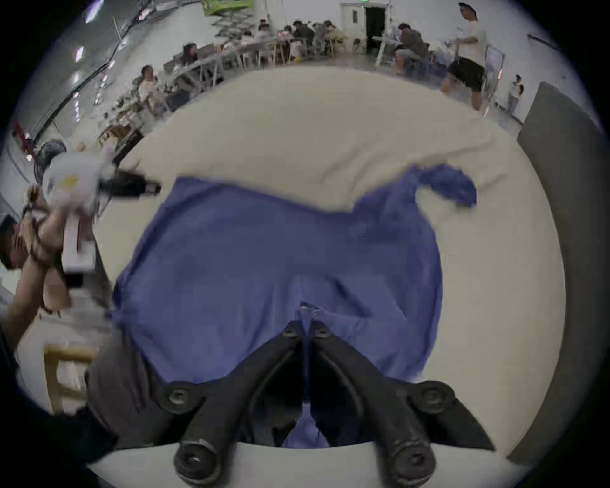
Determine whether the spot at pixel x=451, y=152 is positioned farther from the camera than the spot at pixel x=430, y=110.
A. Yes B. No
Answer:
B. No
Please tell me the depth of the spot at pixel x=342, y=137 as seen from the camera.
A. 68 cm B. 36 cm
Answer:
B. 36 cm
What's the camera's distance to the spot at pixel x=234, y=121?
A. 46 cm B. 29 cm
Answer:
A. 46 cm
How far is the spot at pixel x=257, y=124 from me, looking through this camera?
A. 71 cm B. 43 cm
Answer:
B. 43 cm
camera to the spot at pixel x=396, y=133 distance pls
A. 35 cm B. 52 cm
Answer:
A. 35 cm
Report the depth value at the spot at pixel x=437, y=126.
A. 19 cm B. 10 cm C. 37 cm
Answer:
C. 37 cm
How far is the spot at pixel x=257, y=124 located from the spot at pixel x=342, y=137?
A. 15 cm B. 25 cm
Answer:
B. 25 cm
